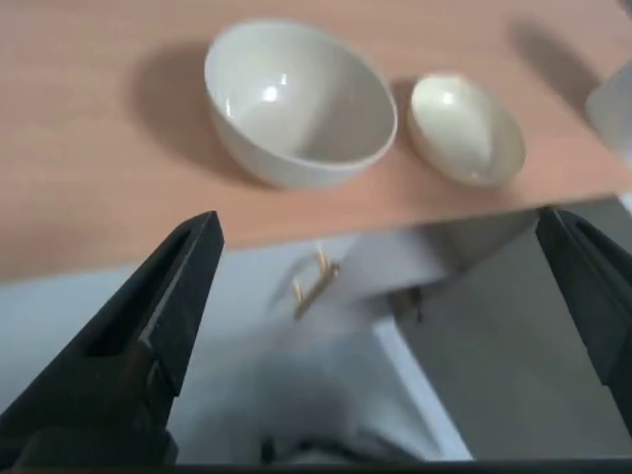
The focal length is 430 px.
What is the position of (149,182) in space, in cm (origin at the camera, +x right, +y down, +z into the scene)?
(-10.9, -3.6, 29.2)

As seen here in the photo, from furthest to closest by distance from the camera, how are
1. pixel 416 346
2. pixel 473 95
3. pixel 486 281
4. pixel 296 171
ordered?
1. pixel 416 346
2. pixel 486 281
3. pixel 473 95
4. pixel 296 171

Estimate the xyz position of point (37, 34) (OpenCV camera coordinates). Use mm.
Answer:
(-199, -145, 325)

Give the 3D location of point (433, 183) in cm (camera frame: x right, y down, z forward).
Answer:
(10.9, -4.9, 39.4)

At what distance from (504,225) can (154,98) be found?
1.961ft

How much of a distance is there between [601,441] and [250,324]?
2.026ft

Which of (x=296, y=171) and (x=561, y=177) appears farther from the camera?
(x=561, y=177)

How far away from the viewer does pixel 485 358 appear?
841mm

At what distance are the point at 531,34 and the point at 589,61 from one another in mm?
129

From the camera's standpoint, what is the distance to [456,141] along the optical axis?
1.451ft

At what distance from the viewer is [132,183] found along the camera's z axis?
0.287 m

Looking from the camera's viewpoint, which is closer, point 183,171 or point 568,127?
point 183,171

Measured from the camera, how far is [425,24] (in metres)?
0.563

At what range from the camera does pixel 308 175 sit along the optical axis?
11.46 inches

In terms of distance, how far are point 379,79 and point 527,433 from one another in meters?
0.782

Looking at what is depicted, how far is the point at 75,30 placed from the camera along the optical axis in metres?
0.340

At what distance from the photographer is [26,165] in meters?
0.270

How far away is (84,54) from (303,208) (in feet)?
0.644

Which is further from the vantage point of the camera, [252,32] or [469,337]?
[469,337]

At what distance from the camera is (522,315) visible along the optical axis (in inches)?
29.00

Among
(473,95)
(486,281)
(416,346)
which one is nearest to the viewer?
(473,95)

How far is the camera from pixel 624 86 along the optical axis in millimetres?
538

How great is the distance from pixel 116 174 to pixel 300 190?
0.411 ft
